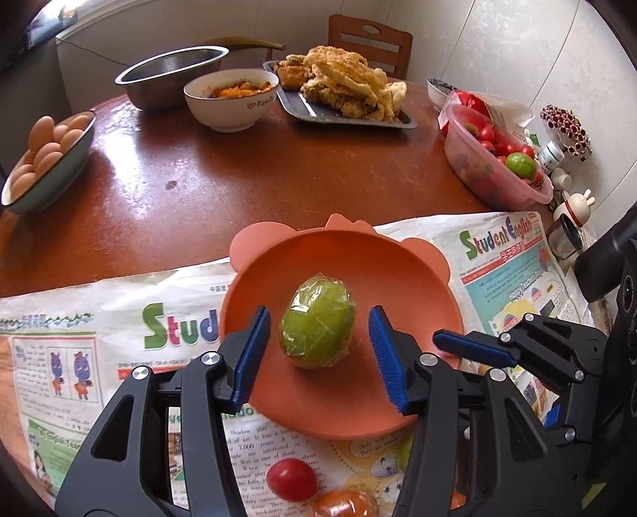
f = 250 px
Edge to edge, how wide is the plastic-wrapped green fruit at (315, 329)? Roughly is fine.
roughly 37 mm
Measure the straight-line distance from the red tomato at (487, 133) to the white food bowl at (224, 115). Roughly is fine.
roughly 380 mm
